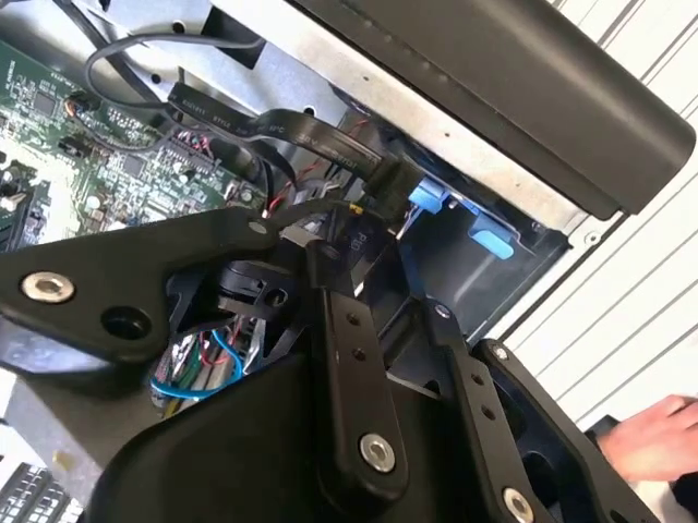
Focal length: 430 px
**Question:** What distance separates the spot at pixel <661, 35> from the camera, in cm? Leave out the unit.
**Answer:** 25.5

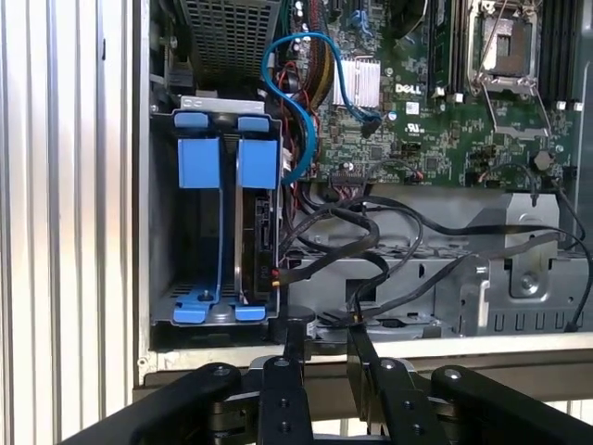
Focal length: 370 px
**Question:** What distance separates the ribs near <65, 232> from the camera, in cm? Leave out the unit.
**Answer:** 32.4

